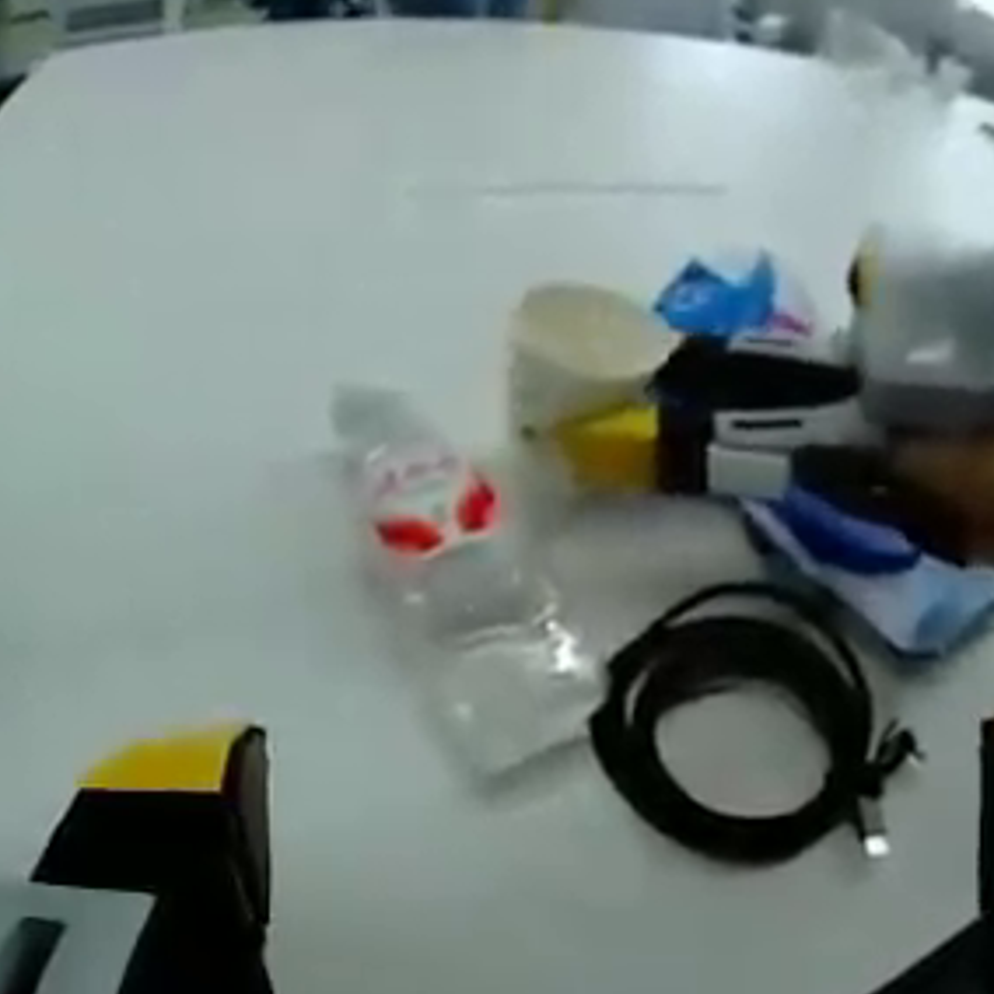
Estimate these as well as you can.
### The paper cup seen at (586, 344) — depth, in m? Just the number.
0.31

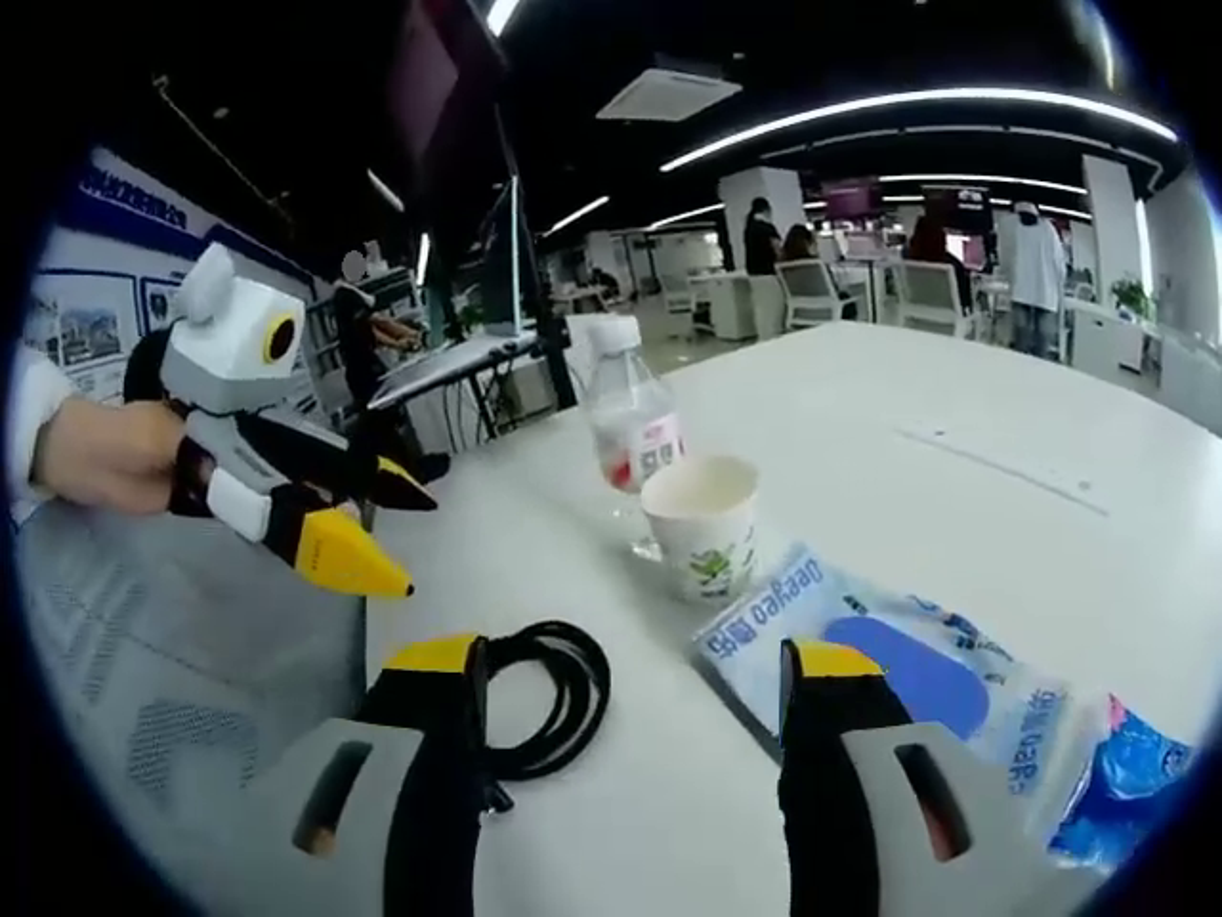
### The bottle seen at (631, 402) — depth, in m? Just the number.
0.25

